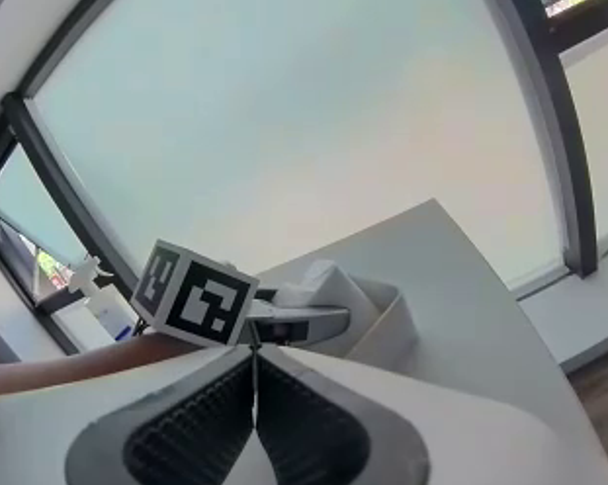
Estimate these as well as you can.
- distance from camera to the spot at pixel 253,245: 106.6 centimeters
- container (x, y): 384,325
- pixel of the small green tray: No small green tray visible
